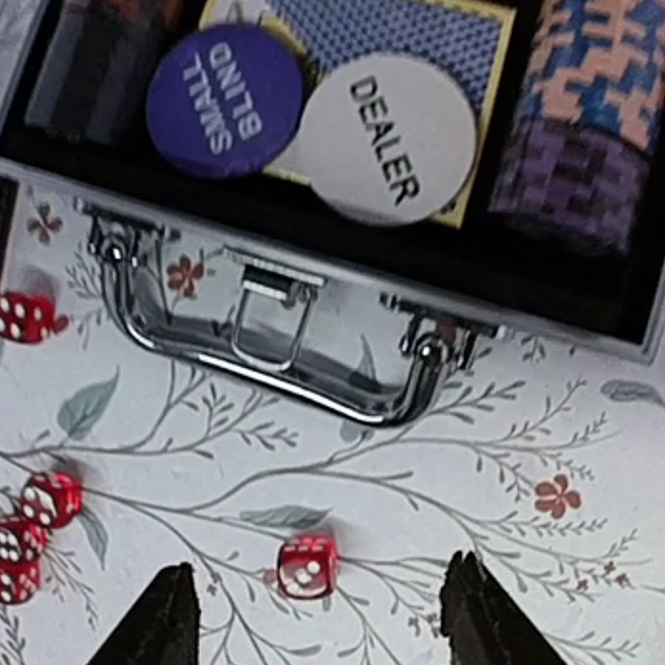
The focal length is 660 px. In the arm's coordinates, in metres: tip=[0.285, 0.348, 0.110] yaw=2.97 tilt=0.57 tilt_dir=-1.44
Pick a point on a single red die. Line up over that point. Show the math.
Single red die: pixel (309, 566)
Spot straight below the gripper: (381, 463)
Offset right in the picture ≈ -0.020 m
Offset up in the picture ≈ -0.030 m
Picture right, in the arm's axes = (cos(yaw), sin(yaw)) = (cos(2.97), sin(2.97)) = (-0.985, 0.171)
Picture up, in the arm's axes = (-sin(yaw), cos(yaw)) = (-0.171, -0.985)
Move = offset right * picture right + offset up * picture up = -0.020 * (-0.985, 0.171) + (-0.030) * (-0.171, -0.985) = (0.025, 0.026) m
Goal = tip + move = (0.285, 0.348) + (0.025, 0.026) = (0.310, 0.374) m
Distance to move = sqrt(0.025^2 + 0.026^2) = 0.036 m
Lined up to begin with (within 0.02 m)? 0.036 >= 0.02, so no
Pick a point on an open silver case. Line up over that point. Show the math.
Open silver case: pixel (558, 321)
Spot straight below the gripper: (381, 463)
Offset right in the picture ≈ 0.049 m
Offset up in the picture ≈ 0.042 m
Picture right, in the arm's axes = (cos(yaw), sin(yaw)) = (cos(2.97), sin(2.97)) = (-0.985, 0.171)
Picture up, in the arm's axes = (-sin(yaw), cos(yaw)) = (-0.171, -0.985)
Move = offset right * picture right + offset up * picture up = 0.049 * (-0.985, 0.171) + 0.042 * (-0.171, -0.985) = (-0.055, -0.033) m
Goal = tip + move = (0.285, 0.348) + (-0.055, -0.033) = (0.230, 0.315) m
Distance to move = sqrt((-0.055)^2 + (-0.033)^2) = 0.064 m
Lined up to begin with (within 0.02 m)? 0.064 >= 0.02, so no
